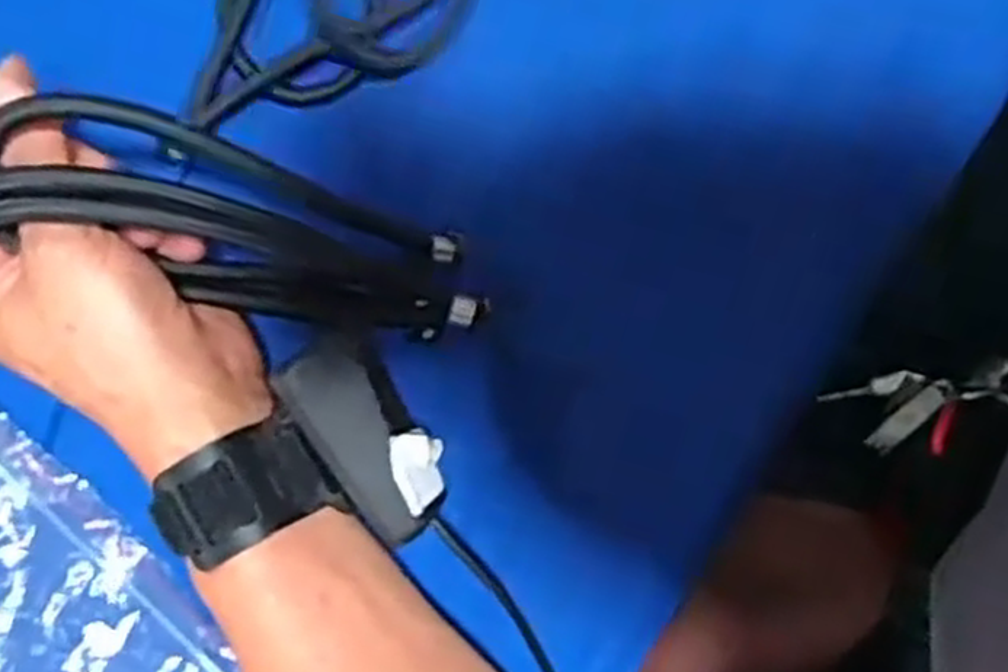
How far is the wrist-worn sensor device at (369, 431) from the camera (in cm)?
34.4
